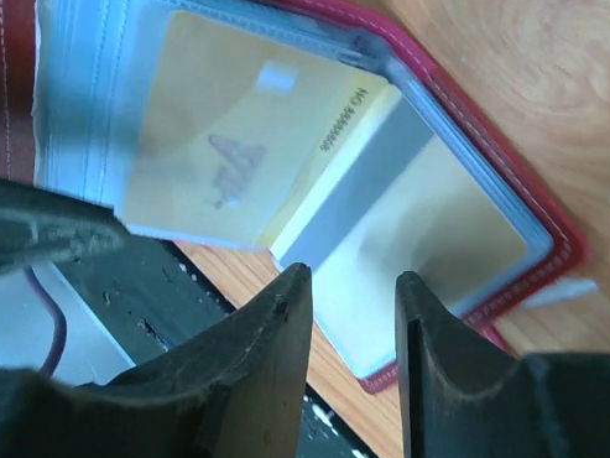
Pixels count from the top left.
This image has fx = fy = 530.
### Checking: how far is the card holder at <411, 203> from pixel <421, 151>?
Approx. 1.6 cm.

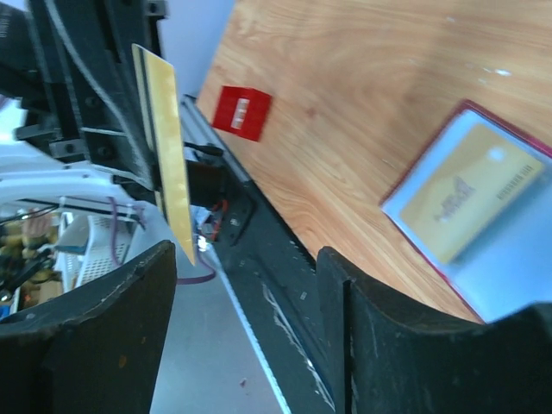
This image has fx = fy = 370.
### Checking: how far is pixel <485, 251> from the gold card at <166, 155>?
Approx. 20.4 cm.

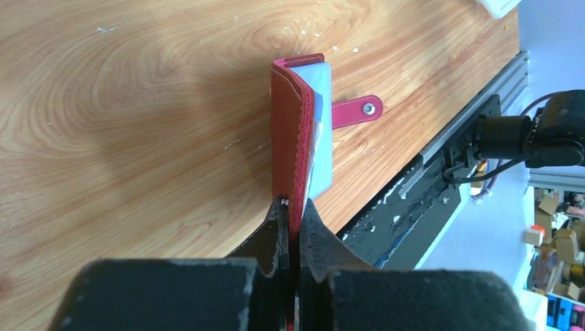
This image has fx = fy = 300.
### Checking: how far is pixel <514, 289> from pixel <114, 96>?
Approx. 89.6 cm.

